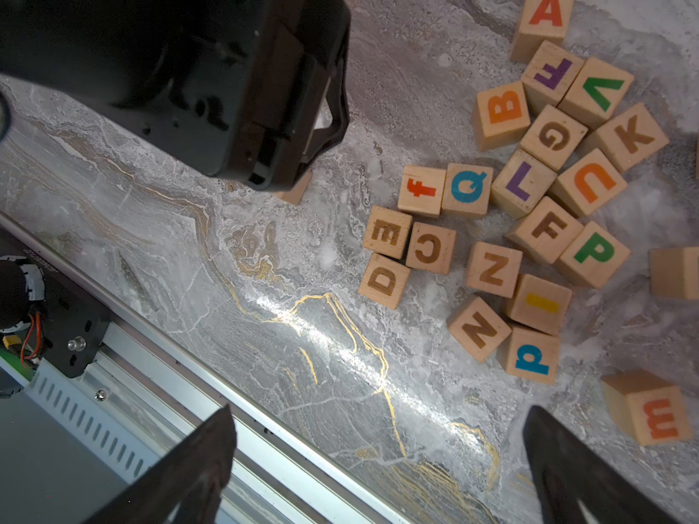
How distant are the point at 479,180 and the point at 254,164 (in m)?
0.149

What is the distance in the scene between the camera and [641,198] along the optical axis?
0.617ft

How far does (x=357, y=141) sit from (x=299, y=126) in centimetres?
14.7

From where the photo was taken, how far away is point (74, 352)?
12.03 inches

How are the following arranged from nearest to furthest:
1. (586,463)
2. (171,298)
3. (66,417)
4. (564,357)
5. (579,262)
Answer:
(586,463) → (579,262) → (564,357) → (171,298) → (66,417)

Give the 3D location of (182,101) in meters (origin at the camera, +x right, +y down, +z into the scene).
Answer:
(-0.052, -0.047, 0.097)

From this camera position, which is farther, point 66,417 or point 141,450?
point 66,417

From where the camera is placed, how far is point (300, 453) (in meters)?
0.255

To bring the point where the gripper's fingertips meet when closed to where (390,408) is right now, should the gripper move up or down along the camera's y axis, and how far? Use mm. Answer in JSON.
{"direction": "down", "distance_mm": 59}

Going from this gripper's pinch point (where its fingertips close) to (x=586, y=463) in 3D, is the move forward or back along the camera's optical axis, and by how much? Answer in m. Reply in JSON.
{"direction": "back", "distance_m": 0.031}

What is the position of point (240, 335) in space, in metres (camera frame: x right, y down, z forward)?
(-0.094, 0.060, 0.271)

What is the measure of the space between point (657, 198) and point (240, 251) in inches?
12.70

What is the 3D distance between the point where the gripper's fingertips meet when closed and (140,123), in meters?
0.122

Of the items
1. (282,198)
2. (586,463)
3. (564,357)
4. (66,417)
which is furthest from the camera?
(66,417)

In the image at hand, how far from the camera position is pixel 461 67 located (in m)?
0.221

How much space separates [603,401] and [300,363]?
228 millimetres

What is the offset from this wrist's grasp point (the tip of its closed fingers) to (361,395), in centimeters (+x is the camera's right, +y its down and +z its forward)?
(0.2, 5.2, 14.5)

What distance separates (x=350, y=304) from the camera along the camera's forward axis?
9.60 inches

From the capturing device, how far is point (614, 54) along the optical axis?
19.3cm

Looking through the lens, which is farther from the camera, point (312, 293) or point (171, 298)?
point (171, 298)

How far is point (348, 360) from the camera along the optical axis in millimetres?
244

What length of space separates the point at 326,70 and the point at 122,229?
0.293 metres

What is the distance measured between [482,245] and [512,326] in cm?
5.4

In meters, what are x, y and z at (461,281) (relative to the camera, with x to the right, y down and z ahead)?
(0.087, 0.014, 0.220)

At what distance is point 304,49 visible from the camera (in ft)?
0.343

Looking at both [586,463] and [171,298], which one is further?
[171,298]

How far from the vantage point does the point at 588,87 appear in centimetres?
17.2
